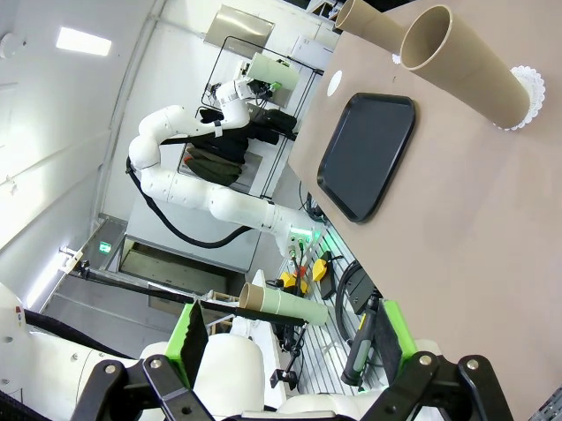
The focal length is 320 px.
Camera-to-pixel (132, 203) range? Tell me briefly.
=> 4.55 m from the camera.
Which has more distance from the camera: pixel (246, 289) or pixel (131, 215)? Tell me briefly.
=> Pixel (131, 215), by depth.
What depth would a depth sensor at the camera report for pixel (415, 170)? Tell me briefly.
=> I'd say 0.49 m.
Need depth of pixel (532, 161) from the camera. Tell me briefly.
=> Depth: 0.28 m.
